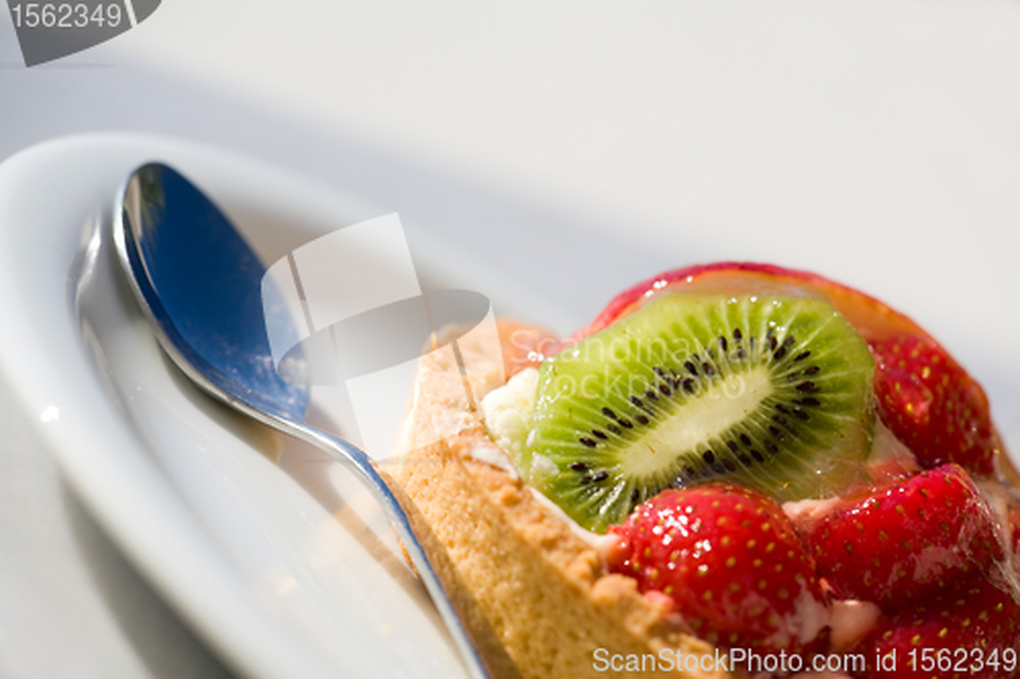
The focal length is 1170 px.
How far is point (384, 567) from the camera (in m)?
0.152
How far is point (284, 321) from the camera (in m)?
0.186
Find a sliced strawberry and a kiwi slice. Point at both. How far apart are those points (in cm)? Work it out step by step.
Sliced strawberry: at (725, 567), depth ≈ 12.8 cm
Kiwi slice: at (702, 404), depth ≈ 14.3 cm
Difference in the image plane ≈ 1.7 cm
Depth difference = 14.3 - 12.8 = 1.5 cm
Distance = sqrt(difference in the image plane^2 + depth difference^2) = sqrt(1.7^2 + 1.5^2) = 2.3 cm
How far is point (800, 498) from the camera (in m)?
0.142
